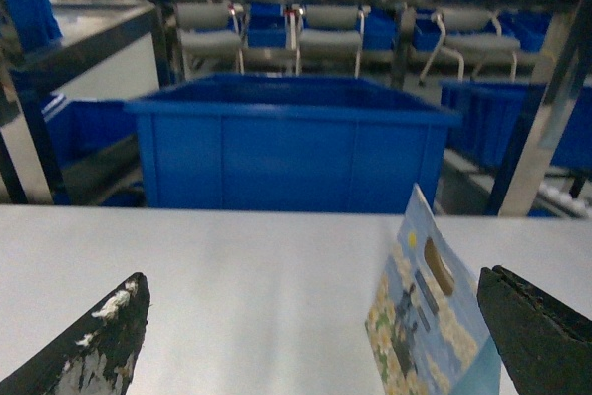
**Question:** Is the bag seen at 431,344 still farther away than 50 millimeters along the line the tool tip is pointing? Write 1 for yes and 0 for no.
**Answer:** 1

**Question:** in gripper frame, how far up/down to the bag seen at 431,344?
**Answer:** 145 millimeters down

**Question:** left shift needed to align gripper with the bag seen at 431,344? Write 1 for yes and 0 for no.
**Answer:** 0

